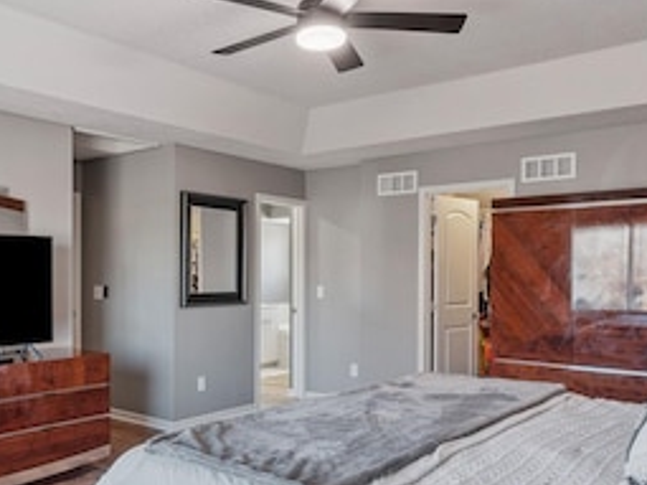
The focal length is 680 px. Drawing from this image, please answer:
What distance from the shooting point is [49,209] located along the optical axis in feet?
14.6

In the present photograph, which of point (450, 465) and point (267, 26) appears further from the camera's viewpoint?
point (267, 26)

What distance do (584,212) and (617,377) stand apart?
108 cm

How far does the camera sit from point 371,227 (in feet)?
20.5

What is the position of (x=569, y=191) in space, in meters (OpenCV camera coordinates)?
(1.72, -0.34, 5.22)

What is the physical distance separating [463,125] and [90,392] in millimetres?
3171

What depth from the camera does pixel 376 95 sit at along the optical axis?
5.41 m

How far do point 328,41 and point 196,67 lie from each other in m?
1.64

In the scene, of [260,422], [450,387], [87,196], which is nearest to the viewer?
[260,422]

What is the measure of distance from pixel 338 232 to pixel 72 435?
3.26m

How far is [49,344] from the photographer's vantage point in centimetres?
425

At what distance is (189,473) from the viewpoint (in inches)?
67.2

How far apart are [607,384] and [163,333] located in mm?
3177

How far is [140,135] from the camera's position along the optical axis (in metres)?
4.96

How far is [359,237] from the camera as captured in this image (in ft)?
20.8

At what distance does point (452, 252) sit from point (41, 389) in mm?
3701

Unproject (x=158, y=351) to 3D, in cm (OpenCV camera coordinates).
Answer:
(-136, 89, 536)

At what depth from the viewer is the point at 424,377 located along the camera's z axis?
3389mm

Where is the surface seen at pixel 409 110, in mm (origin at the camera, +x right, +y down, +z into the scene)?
(598, -966, 5304)

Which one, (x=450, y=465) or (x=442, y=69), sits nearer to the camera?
(x=450, y=465)

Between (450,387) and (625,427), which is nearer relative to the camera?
(625,427)

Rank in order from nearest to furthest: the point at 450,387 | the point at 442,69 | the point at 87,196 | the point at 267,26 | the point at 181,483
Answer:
the point at 181,483, the point at 450,387, the point at 267,26, the point at 442,69, the point at 87,196

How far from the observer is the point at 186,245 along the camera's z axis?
5.37 meters
